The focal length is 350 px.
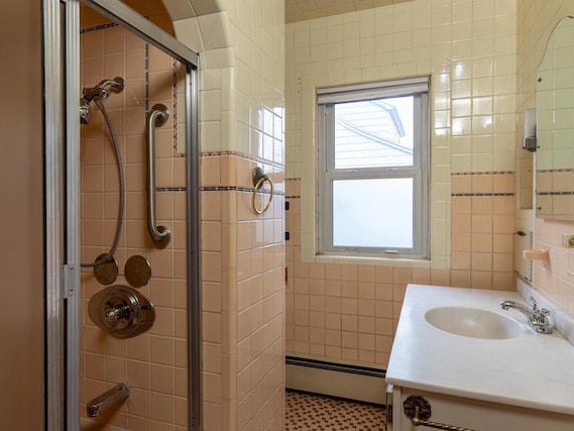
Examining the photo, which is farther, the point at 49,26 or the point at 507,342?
the point at 507,342

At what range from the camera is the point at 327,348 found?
2.44 metres

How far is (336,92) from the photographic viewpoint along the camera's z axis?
96.5 inches

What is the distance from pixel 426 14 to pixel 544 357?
2.04m

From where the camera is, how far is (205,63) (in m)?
1.29

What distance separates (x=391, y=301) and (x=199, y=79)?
1.80 metres

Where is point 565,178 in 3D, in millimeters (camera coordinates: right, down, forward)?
(1049, -141, 1302)

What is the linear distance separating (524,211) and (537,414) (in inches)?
50.4

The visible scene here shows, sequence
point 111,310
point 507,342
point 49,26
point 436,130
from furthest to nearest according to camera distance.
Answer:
point 436,130, point 111,310, point 507,342, point 49,26

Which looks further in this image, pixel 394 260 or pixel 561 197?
pixel 394 260

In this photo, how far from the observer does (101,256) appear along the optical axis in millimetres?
1501

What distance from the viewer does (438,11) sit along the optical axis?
2172 mm

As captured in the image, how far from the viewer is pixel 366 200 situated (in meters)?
2.48

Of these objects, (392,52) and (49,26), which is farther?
(392,52)

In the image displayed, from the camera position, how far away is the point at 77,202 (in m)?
0.80

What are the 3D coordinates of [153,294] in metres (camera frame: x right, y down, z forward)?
(-0.53, 0.31, 1.38)

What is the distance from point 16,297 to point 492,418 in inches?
46.9

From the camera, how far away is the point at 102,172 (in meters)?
1.49

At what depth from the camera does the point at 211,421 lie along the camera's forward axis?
130 centimetres

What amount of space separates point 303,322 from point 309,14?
2157mm

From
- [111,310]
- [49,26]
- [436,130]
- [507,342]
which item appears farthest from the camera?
[436,130]

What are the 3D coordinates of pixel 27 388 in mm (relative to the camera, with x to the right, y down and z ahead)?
(-539, 358, 723)

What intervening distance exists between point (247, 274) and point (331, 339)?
1338mm
